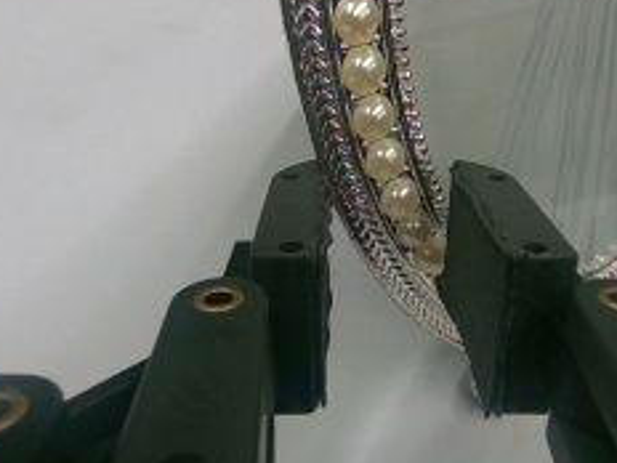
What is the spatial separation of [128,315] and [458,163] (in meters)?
0.104

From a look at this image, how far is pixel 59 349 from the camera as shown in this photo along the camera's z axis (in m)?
0.155

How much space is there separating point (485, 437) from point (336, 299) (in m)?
0.054

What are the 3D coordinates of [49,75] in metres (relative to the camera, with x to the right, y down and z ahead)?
(-0.097, -0.059, 0.226)

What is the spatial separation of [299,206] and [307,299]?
1.8 centimetres

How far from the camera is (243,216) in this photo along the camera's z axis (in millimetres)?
182

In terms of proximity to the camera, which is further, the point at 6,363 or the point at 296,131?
the point at 296,131

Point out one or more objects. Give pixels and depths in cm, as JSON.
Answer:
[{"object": "long pale dress", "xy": [589, 78], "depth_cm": 10.9}]

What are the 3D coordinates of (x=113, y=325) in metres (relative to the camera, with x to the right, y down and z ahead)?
(-0.052, 0.025, 0.159)

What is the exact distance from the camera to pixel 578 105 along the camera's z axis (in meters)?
0.111

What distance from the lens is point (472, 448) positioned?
0.136 m

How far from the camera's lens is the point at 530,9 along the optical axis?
98mm

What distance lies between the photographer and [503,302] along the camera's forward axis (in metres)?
0.075

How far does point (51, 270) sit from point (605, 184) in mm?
148

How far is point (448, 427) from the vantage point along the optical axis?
140 millimetres

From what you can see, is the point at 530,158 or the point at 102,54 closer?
the point at 530,158

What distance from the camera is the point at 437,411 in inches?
5.60

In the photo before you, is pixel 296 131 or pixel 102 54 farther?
pixel 102 54
